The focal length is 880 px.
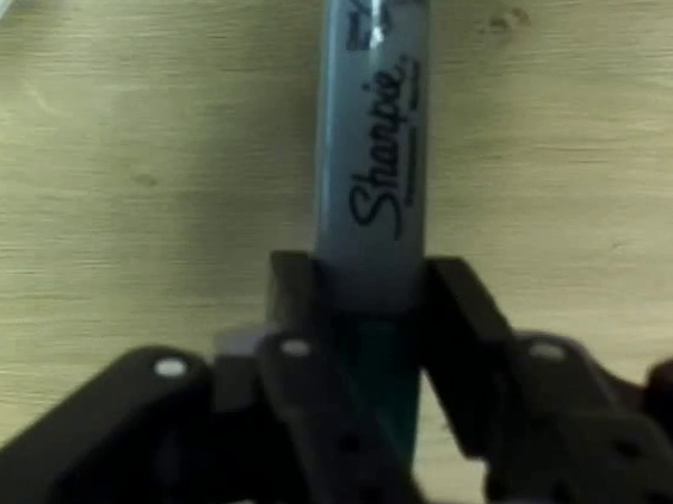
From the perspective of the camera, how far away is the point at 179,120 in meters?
0.406

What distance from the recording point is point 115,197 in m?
0.423

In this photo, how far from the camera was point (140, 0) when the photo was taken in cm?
37.2

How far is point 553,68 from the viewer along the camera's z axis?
0.420 m

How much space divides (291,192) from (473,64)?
0.103m

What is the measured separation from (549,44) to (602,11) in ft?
0.082

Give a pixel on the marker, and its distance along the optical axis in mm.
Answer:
[377,70], 158 mm

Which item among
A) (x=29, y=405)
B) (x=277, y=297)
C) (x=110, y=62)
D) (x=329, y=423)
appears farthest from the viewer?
(x=29, y=405)

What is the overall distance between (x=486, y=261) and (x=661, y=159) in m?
0.096

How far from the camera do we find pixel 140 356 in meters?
0.117

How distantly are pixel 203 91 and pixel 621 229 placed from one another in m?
0.227

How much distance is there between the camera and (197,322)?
470 mm

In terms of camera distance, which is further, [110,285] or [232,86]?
[110,285]

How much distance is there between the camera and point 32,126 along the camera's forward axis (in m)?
0.395

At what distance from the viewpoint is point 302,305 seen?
0.470 ft

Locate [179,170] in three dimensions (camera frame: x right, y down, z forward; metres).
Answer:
(-0.077, -0.040, 0.420)

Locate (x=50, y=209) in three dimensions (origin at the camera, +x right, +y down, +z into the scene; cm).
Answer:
(-14.2, -2.1, 42.1)

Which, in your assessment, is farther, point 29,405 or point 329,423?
point 29,405
